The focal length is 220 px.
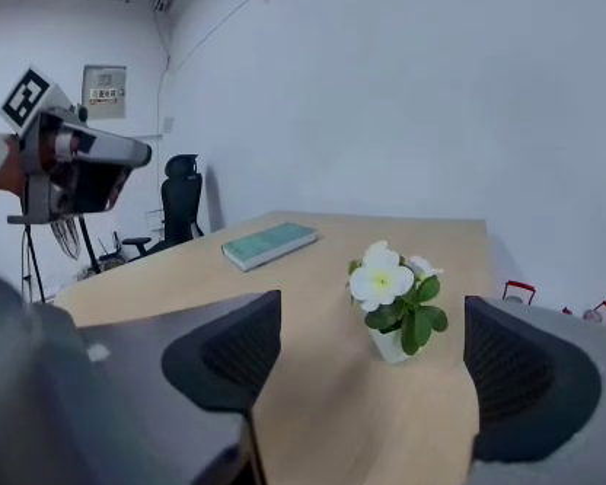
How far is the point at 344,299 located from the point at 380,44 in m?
0.87

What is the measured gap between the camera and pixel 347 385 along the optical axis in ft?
0.79

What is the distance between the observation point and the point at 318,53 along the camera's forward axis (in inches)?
29.84

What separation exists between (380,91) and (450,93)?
0.868ft

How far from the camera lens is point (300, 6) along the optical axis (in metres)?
0.72

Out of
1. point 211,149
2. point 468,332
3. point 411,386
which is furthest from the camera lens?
point 211,149

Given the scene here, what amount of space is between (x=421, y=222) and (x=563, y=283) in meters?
0.60

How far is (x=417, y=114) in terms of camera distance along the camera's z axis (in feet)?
1.97

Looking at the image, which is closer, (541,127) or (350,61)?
(541,127)

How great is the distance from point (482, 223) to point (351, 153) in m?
0.57

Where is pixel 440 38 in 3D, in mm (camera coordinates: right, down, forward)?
(419, -673, 433)

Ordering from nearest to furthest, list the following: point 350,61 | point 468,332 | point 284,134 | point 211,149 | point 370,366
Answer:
point 468,332 → point 370,366 → point 350,61 → point 284,134 → point 211,149

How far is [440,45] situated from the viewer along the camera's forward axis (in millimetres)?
445

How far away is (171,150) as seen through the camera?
7.026 feet

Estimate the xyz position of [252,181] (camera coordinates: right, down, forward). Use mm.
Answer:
(-317, -361, 1348)

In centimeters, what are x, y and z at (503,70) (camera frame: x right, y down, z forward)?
(58.7, -51.2, 35.2)

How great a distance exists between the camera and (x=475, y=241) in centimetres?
45.6

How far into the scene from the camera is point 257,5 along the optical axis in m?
0.88

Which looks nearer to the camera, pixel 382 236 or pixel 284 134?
pixel 382 236

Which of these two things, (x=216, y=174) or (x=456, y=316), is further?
(x=216, y=174)

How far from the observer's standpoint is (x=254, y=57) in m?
1.02

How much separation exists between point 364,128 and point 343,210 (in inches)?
14.63

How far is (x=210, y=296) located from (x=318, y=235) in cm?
38.1
